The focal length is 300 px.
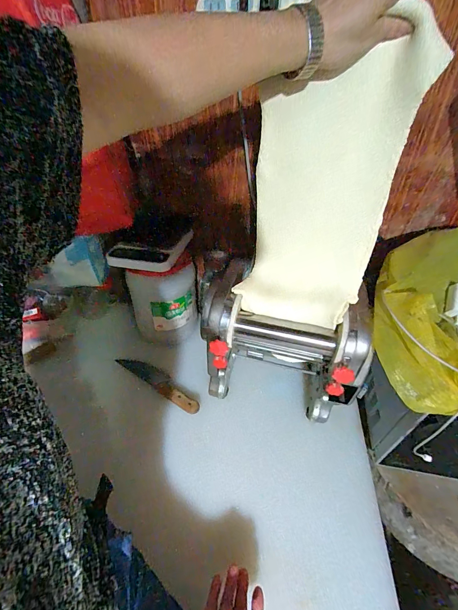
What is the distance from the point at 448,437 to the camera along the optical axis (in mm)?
625

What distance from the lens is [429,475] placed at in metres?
0.616

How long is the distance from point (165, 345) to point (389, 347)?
1.863 ft

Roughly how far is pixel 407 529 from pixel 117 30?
36.08 inches

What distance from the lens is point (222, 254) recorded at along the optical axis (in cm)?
75.5

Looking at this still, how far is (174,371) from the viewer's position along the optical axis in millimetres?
800

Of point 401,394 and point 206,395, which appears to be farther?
point 206,395

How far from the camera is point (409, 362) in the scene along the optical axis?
0.458 meters

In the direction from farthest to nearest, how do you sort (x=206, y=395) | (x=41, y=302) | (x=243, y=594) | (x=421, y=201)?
(x=41, y=302)
(x=206, y=395)
(x=421, y=201)
(x=243, y=594)

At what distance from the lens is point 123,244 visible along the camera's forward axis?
2.153ft

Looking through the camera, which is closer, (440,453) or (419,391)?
(419,391)

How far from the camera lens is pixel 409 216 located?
0.663m

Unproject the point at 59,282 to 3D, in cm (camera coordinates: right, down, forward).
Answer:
(-38.7, -5.0, 67.0)

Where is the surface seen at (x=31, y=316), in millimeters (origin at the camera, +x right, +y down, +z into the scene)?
(-546, 32, 804)

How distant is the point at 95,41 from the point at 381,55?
0.294 metres

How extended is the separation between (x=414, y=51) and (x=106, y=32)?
1.015 ft

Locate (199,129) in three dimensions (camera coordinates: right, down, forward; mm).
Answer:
(-58, -339, 589)

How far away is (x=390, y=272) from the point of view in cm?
52.4

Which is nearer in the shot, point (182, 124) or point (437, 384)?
point (437, 384)

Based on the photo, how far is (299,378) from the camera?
29.29 inches

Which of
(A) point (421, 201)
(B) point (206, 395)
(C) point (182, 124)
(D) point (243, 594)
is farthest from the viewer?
(B) point (206, 395)

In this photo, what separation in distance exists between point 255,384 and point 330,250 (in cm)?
40.1

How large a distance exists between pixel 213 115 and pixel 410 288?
464 millimetres
